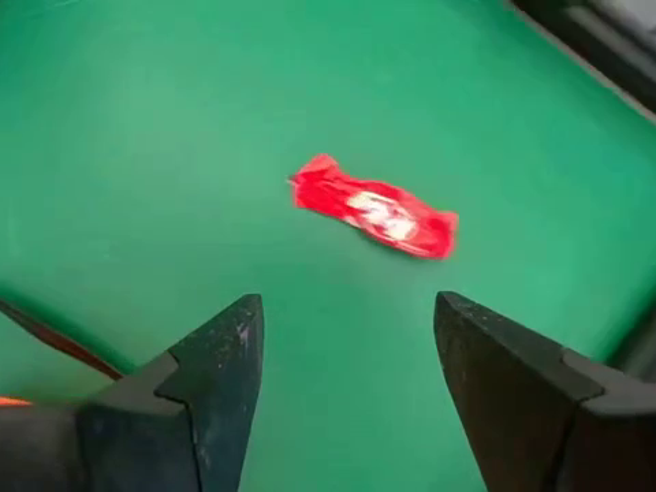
Checking the spot at (256,241) against the spot at (187,438), the one with less depth is the spot at (187,438).
The real-world distance between the spot at (294,395) and the spot at (256,241) is approximately 3 inches.
Looking through the camera, the spot at (528,60) is about 10 inches away.
In this image, the depth of the spot at (142,252) is roughly 9 inches.
